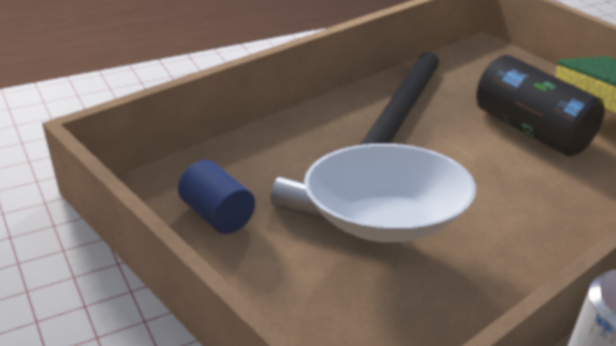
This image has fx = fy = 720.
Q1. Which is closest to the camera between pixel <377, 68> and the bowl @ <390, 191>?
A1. bowl @ <390, 191>

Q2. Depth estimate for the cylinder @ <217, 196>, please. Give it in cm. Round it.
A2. 60

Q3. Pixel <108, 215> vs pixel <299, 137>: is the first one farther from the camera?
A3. No

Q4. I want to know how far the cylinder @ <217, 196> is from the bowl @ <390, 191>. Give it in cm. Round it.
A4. 15

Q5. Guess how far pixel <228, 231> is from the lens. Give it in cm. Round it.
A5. 62

